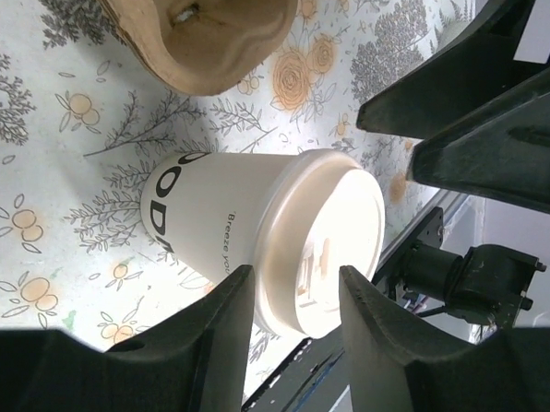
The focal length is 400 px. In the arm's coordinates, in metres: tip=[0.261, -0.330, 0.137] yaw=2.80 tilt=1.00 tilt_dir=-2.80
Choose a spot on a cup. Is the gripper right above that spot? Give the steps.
Cup: at (280, 213)
Going straight down, the gripper lands at: (281, 260)
Error right in the image ≈ 0.003 m
Error up in the image ≈ 0.017 m
Image right, in the arm's axes = (cos(yaw), sin(yaw)) = (cos(2.80), sin(2.80)) = (-0.942, 0.335)
Image up, in the arm's axes = (-sin(yaw), cos(yaw)) = (-0.335, -0.942)
Move = error right · image right + error up · image up = 0.003 · (-0.942, 0.335) + 0.017 · (-0.335, -0.942) = (-0.009, -0.015) m
Goal = tip + move = (0.261, -0.330) + (-0.009, -0.015) = (0.252, -0.345) m
Length of the move = √((-0.009)² + (-0.015)²) = 0.017 m
Lined up (within 0.02 m)? 0.017 < 0.02, so yes
